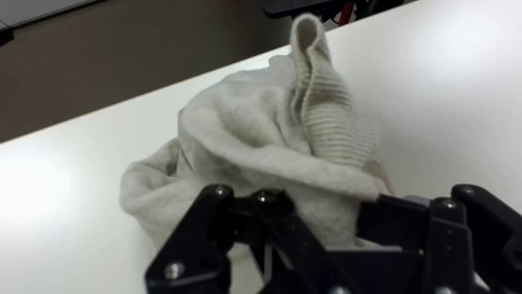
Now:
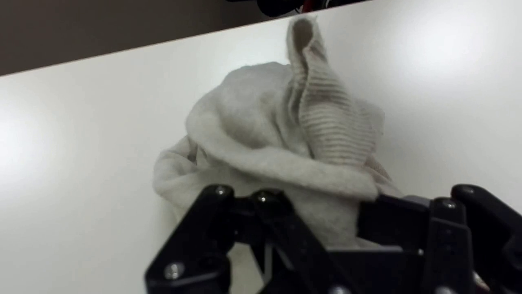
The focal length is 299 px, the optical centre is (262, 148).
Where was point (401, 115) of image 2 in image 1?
[495, 116]
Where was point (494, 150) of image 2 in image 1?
out of view
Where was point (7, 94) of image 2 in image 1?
[70, 141]
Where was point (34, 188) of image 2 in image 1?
[108, 238]
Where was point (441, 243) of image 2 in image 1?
on the gripper
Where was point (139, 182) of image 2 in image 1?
hidden
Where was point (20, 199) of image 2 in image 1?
[94, 253]
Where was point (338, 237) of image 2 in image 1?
moved
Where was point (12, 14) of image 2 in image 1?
[43, 62]
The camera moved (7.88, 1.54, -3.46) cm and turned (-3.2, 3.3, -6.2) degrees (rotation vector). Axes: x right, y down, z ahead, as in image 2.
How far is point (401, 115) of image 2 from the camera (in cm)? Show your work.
Same point in image 1: (495, 116)
Lens distortion: small
Corrected for the turn = (495, 116) rotated by (3.2, -3.3, 6.2) degrees = (472, 124)
Disparity in x = 472 − 401 = 71 px
Pixels from centre = 472 − 262 = 210 px
Depth = (focal length × move right − pixels from centre × move ahead) ÷ disparity = (299 × 7.88 − 210 × (-3.46)) ÷ 71 = (2356.12 − (-726.6)) ÷ 71 = 3082.72 ÷ 71 = 43.4 cm
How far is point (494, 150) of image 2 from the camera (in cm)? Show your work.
Same point in image 1: out of view, so can't triangulate
Estimated depth ≈ 42.3 cm
